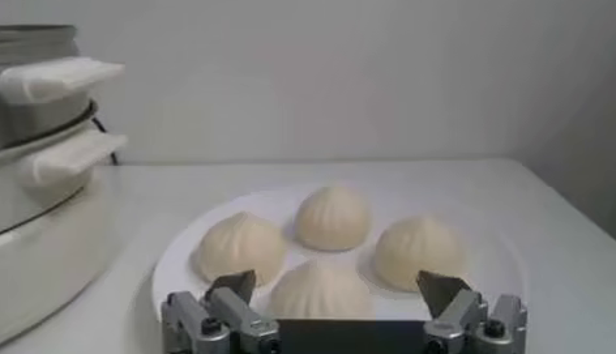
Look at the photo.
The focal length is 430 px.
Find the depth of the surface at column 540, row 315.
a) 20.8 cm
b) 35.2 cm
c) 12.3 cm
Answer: b) 35.2 cm
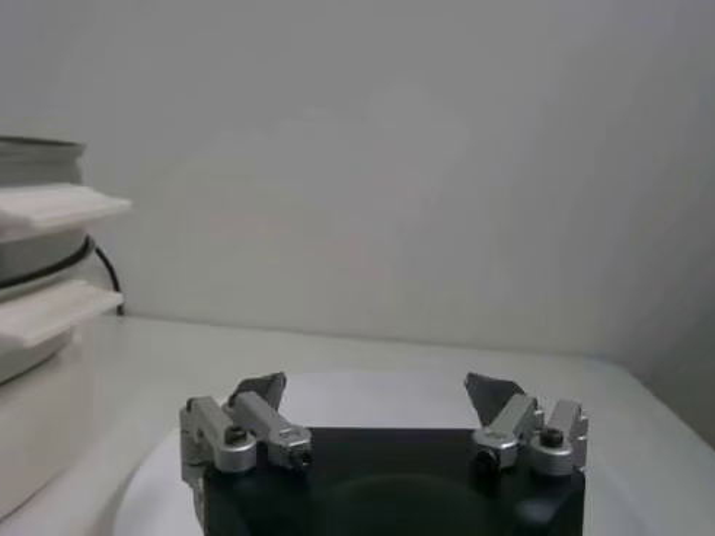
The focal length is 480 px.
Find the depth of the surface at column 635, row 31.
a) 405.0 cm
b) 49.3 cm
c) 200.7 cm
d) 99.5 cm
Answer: b) 49.3 cm
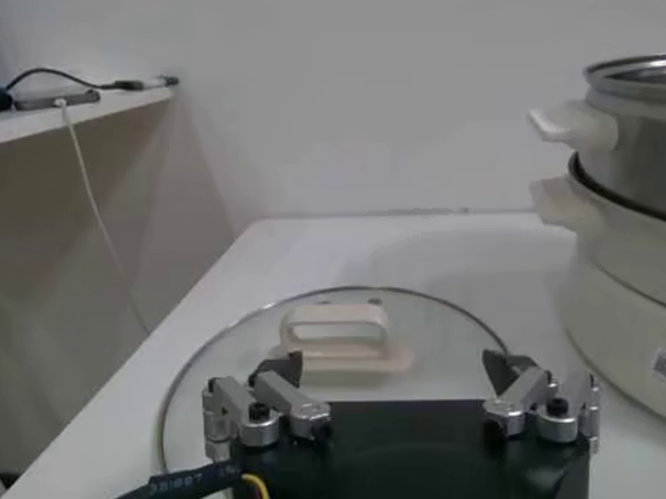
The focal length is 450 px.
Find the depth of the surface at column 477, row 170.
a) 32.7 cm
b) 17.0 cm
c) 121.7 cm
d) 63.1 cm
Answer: d) 63.1 cm
